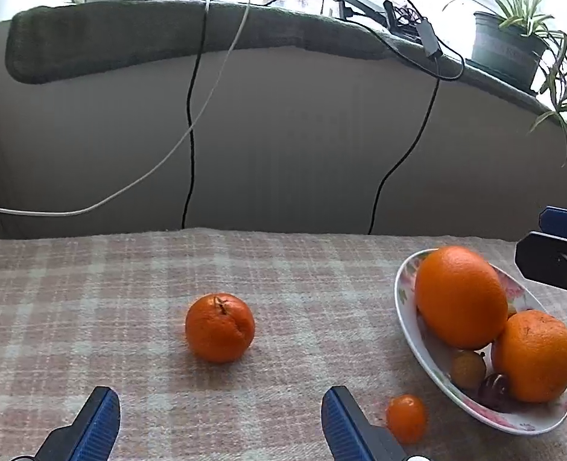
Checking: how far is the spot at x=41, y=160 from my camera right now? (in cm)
The depth is 35.9 cm.
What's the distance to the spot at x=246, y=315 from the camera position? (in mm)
About 210 mm.
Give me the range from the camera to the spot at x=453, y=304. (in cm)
22.1 cm or so.
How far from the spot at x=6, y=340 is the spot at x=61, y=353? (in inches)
Estimated: 1.7 in.
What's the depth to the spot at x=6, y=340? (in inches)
The spot at x=6, y=340 sits about 7.2 in away.
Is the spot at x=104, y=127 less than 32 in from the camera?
Yes.
